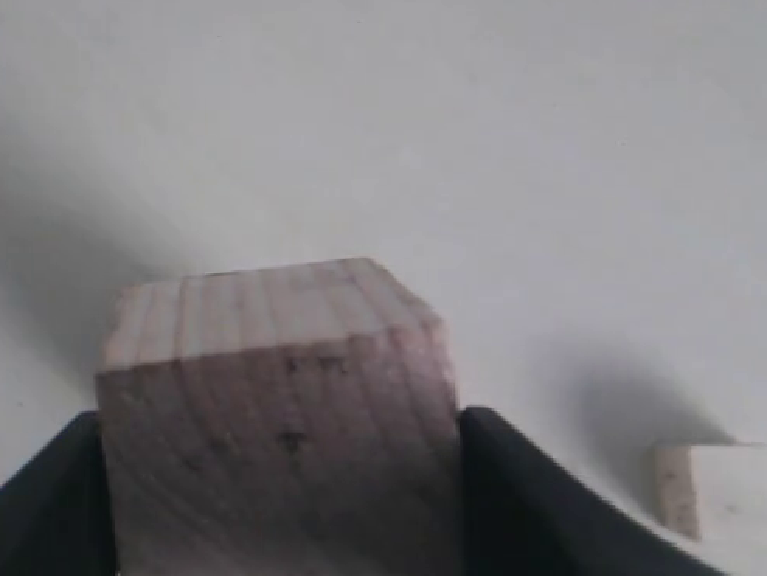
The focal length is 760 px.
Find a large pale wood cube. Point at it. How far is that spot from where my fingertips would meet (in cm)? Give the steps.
Where the fingertips would meet: at (286, 469), depth ≈ 12.0 cm
Large pale wood cube: at (277, 401), depth ≈ 10.2 cm
Ahead = object depth − fingertip depth = 10.2 − 12.0 = -1.8 cm
Right of the fingertips ≈ -0.2 cm
Down from the fingertips ≈ -1.4 cm
Total distance = √(ahead² + right² + down²) = √((-1.8)² + (-0.2)² + (-1.4)²) = 2.3 cm
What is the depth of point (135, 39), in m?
0.429
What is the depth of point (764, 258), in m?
0.373
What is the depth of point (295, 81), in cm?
41.5
